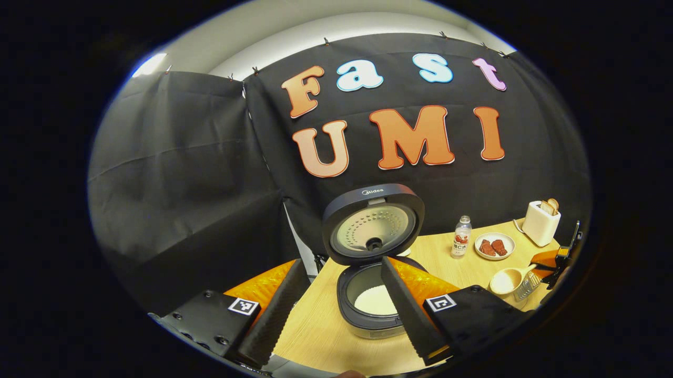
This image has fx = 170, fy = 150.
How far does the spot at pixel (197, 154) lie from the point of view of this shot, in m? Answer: 0.568
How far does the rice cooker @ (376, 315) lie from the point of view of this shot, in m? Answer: 0.238
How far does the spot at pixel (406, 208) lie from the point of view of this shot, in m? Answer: 0.310
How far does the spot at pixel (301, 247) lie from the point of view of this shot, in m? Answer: 1.189
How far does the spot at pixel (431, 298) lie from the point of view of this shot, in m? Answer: 0.065
